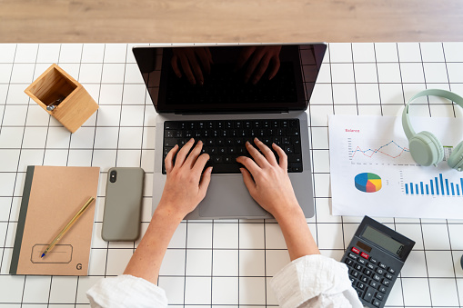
- Straight-line distance, the laptop keyboard at x=236, y=139 to the kraft paper notebook at x=52, y=218 in centimeters? No need to be exact. Say it as you would aloud.
- thirty-eight centimetres
- How far would I have to move to get from the spot at x=175, y=245 to the gold pen at x=67, y=226 in a straight line in centimeters? No need to be exact. Say it as you would aloud.
- twenty-one centimetres
- Where along the depth axis is the kraft paper notebook, counting from the camera in centimeters? No need to be exact. Say it as you would aloud.
- eighty-eight centimetres
- How far apart, point to point, are the laptop at x=233, y=114 and the small wooden box at x=65, y=92 in centimeters? No need to be exact. Say it as you would aloud.
- thirty-three centimetres
